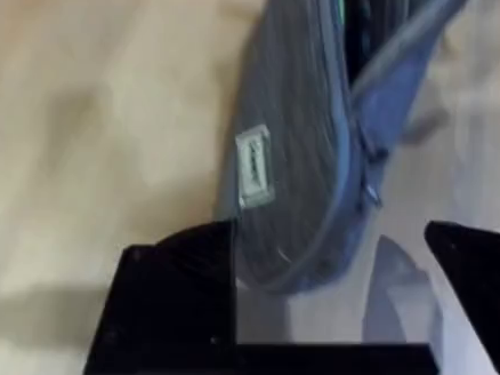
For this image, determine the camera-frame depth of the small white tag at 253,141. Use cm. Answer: 19.6 centimetres.
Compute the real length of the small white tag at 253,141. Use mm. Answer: 38 millimetres.
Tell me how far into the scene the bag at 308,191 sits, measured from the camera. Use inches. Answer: 6.8 inches.
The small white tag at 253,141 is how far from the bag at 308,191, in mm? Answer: 40 millimetres.
